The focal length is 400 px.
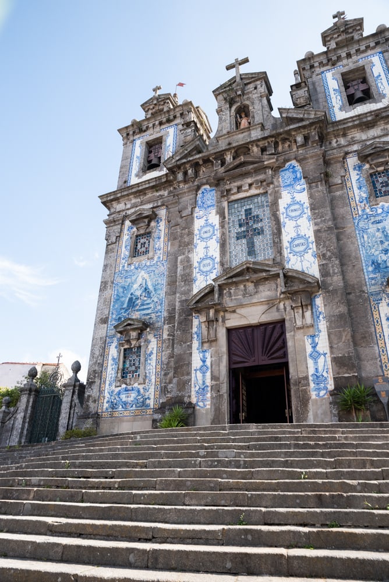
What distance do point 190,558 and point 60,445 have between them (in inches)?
282

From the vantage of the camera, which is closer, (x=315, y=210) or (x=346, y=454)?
(x=346, y=454)

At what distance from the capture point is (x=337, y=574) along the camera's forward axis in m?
2.99

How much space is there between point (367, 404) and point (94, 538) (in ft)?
21.9

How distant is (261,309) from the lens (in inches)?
428

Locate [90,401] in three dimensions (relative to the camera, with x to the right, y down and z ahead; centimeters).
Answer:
(-318, 337, 1229)

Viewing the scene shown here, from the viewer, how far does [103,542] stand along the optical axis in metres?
3.81

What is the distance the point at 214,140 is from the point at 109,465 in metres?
11.9

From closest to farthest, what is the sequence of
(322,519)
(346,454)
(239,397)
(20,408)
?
(322,519), (346,454), (239,397), (20,408)

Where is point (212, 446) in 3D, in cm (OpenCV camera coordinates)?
(27, 235, 609)

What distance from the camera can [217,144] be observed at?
558 inches

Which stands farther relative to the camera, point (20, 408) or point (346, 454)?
point (20, 408)

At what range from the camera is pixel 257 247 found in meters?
11.9

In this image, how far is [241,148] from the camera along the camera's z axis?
13.4 m

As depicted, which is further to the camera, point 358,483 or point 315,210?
point 315,210

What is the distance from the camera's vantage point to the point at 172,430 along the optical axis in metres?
8.04

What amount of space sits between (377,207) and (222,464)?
865cm

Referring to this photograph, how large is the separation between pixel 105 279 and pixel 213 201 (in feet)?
15.3

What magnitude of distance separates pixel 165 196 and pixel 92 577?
1304cm

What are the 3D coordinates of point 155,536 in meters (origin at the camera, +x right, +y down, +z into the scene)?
(-0.37, 2.34, 3.83)

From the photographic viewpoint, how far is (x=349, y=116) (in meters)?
12.9

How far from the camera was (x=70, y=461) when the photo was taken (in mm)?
6352

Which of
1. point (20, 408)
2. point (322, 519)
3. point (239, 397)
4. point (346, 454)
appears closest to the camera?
point (322, 519)
